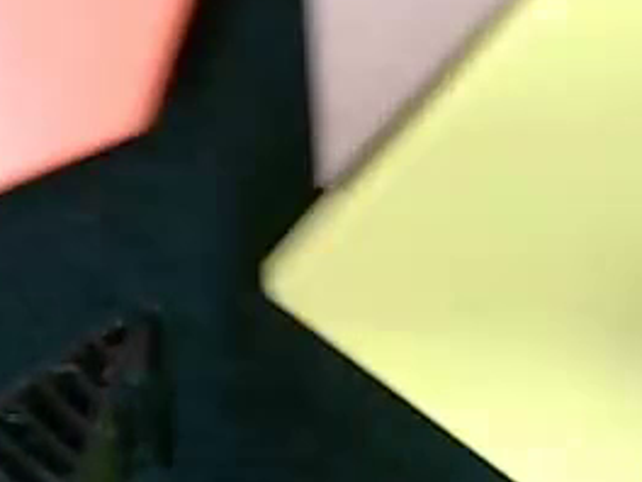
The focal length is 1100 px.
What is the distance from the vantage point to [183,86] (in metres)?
0.124

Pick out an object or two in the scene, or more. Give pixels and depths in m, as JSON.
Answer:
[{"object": "yellow triangle", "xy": [548, 242], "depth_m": 0.130}]

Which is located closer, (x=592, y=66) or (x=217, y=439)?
(x=592, y=66)

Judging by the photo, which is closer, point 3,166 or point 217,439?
point 3,166

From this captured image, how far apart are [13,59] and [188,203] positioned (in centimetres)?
2.7

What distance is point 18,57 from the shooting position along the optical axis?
11.6cm

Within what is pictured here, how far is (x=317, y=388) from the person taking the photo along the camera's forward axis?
0.462ft

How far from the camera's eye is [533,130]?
0.124 metres

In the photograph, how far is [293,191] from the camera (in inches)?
5.13

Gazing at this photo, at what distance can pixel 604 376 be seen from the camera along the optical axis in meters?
0.137

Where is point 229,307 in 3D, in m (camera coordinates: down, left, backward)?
(0.008, 0.011, -0.136)

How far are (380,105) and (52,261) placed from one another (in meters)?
0.044

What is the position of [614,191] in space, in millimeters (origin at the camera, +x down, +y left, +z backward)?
(-6, -33, -128)

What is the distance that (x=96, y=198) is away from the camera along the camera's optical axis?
12.9 centimetres

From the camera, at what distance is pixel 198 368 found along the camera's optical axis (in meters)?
0.139

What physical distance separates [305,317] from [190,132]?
2.6cm

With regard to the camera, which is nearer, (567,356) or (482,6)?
(482,6)

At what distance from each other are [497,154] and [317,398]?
0.130 ft
